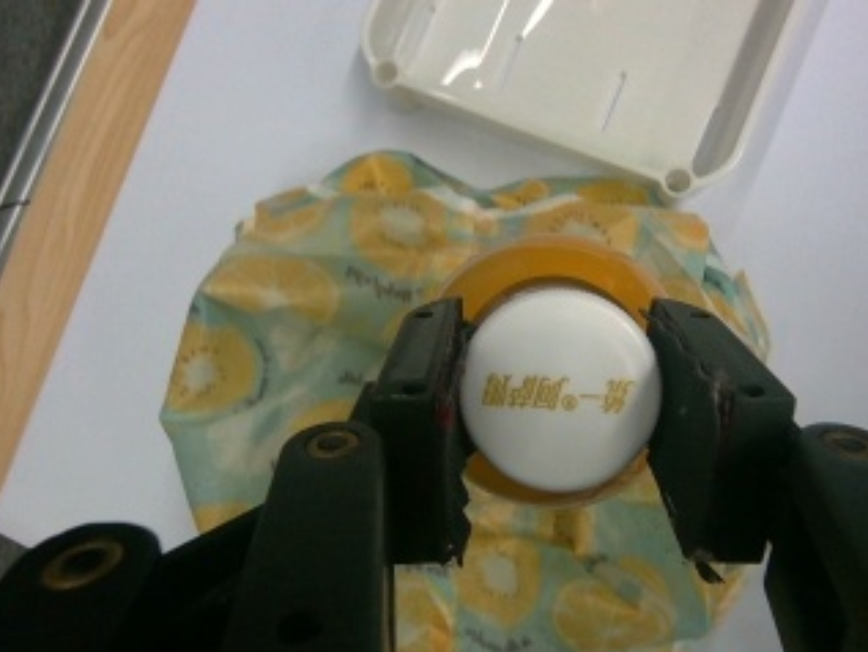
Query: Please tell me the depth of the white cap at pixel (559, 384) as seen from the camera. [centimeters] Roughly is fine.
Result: Approximately 9 centimeters.
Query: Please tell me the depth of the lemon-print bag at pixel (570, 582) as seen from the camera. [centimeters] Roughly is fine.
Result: Approximately 25 centimeters.
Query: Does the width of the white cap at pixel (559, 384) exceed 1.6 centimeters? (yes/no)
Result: yes
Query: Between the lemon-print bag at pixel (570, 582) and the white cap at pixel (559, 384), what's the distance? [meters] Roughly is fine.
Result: Somewhere around 0.18 meters.
